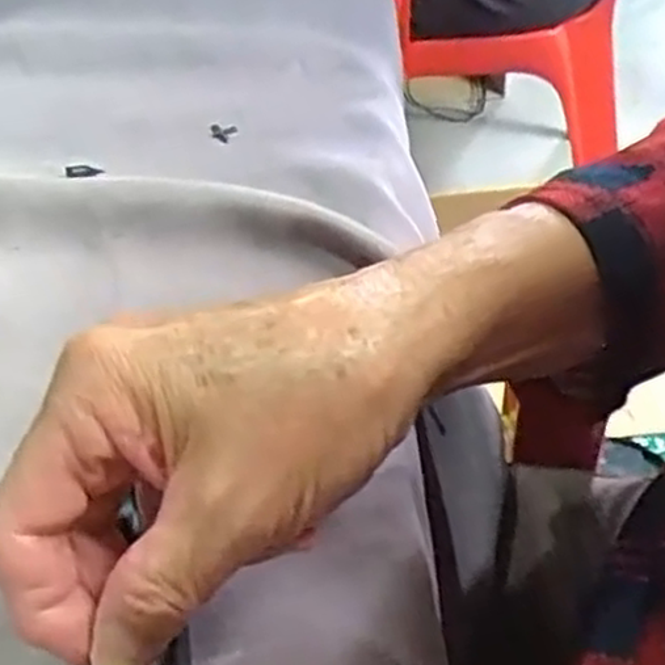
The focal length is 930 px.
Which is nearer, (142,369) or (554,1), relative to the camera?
(142,369)

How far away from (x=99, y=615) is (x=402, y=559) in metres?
0.099

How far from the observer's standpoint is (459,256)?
247 mm

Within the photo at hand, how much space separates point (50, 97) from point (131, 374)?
1.270ft

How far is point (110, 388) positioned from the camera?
0.221 meters

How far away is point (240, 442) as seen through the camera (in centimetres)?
21.5

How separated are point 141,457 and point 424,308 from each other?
0.255 ft

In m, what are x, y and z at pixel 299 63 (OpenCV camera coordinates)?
(-0.019, -0.158, 0.543)

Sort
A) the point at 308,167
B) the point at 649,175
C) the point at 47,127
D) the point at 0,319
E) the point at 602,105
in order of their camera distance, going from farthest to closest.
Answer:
the point at 602,105 → the point at 47,127 → the point at 308,167 → the point at 0,319 → the point at 649,175

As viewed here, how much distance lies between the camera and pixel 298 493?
0.715ft

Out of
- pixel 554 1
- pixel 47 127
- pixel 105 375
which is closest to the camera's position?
pixel 105 375

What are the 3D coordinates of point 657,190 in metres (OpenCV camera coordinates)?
(0.097, -0.042, 0.277)

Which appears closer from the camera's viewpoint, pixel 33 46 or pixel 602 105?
pixel 33 46

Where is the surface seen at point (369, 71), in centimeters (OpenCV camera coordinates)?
(2.1, -15.1, 53.4)

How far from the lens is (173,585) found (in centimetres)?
22.3

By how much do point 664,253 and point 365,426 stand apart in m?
0.116

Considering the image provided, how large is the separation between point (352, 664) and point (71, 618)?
8.1 centimetres

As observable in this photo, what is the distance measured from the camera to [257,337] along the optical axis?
22.3 cm

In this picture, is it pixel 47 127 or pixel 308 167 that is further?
pixel 47 127

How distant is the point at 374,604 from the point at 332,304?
102 millimetres

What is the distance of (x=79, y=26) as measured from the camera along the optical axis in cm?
60.5

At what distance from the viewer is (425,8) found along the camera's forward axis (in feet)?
3.287

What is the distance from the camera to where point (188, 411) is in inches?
8.75
